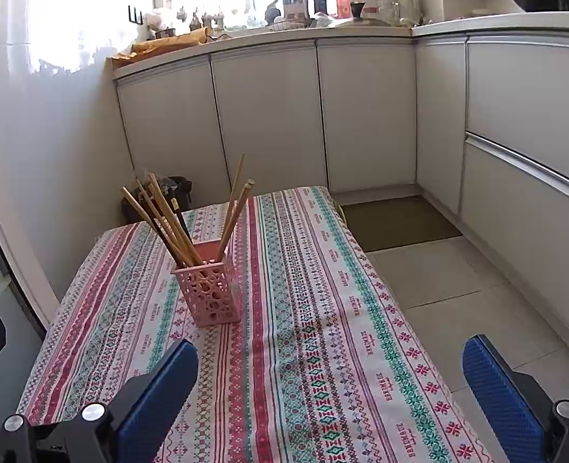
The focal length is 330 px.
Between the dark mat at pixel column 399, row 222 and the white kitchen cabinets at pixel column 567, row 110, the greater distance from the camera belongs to the dark mat.
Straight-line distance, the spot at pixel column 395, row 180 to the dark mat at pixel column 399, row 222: 23.0 cm.
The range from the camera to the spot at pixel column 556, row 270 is 59.4 cm.
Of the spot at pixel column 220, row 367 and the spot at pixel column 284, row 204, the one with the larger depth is the spot at pixel column 284, row 204.
